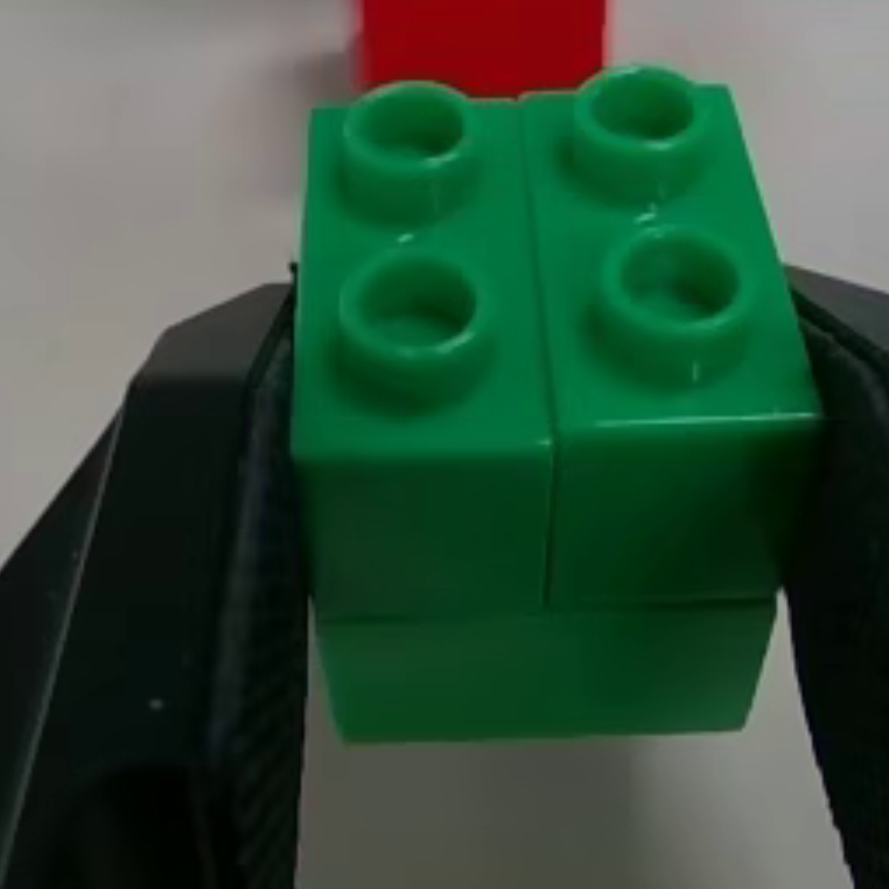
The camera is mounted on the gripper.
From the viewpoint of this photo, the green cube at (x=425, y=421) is 8 centimetres away.
